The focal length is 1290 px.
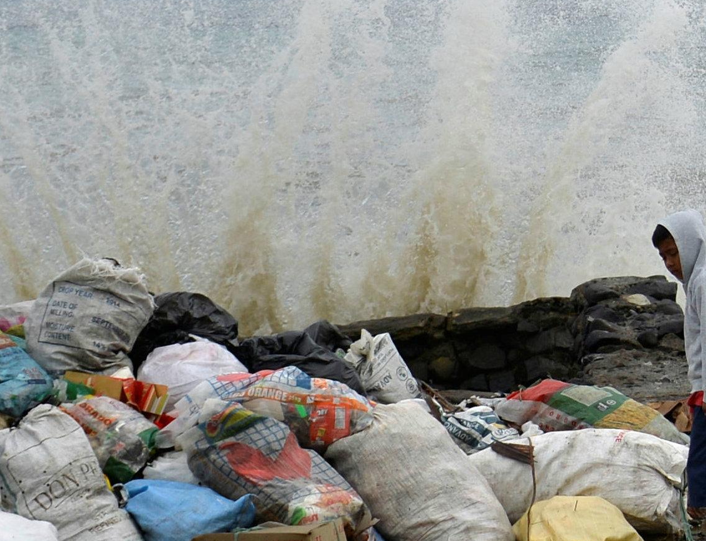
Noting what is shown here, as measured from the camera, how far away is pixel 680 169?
15812mm

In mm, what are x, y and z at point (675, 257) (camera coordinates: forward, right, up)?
(4743, 1204, 47)

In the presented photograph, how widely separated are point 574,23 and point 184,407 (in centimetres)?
3760

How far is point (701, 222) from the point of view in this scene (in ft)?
15.1

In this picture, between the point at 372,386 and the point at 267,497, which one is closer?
the point at 267,497

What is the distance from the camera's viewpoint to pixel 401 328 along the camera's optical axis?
8465mm

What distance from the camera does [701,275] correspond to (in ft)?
15.4

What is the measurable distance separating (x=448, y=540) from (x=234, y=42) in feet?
47.7

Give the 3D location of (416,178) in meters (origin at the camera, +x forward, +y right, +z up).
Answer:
(11.60, 0.57, 0.83)

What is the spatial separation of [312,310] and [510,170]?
2.15 m

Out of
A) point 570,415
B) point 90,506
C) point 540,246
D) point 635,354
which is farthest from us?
point 540,246

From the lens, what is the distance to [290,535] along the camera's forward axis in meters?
4.41

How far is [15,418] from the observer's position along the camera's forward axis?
5326 millimetres

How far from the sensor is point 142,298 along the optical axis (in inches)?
237

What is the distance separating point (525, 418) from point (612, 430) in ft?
1.76

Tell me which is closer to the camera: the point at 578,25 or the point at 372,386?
the point at 372,386

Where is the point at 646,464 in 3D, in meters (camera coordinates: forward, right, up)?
(5.13, 1.18, -0.78)

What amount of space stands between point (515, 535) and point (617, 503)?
17.1 inches

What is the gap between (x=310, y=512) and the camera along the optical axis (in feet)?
15.3

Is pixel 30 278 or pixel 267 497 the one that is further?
pixel 30 278

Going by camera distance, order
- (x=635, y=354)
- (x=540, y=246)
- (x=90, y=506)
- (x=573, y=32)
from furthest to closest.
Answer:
1. (x=573, y=32)
2. (x=540, y=246)
3. (x=635, y=354)
4. (x=90, y=506)

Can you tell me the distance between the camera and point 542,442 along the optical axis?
17.5 feet

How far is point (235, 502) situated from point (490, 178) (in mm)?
7069
